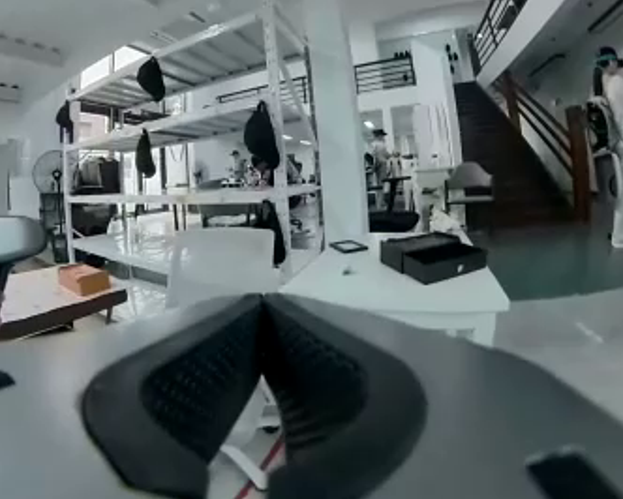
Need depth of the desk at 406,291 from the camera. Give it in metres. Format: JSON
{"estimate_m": 0.79}

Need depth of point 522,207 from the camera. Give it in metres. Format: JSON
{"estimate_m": 3.52}

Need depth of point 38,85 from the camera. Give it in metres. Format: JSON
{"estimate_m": 2.52}

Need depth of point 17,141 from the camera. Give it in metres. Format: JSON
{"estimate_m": 2.76}

